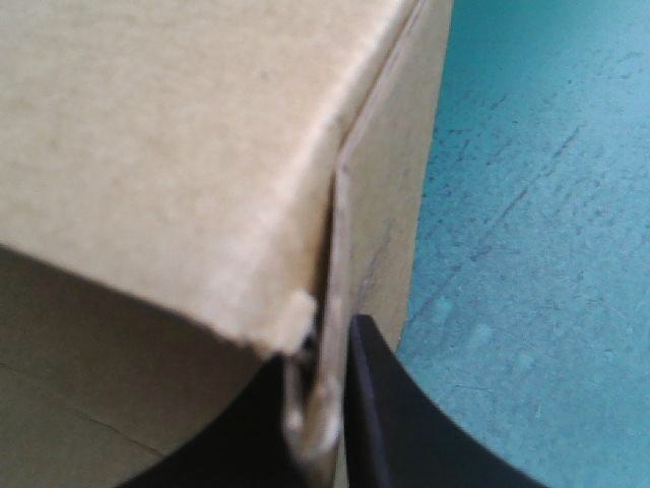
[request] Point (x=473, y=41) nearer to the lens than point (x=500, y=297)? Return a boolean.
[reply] false
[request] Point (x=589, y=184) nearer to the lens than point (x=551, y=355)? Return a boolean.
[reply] false
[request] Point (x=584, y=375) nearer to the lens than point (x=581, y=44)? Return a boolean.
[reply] true
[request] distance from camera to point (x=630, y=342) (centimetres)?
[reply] 22.9 cm
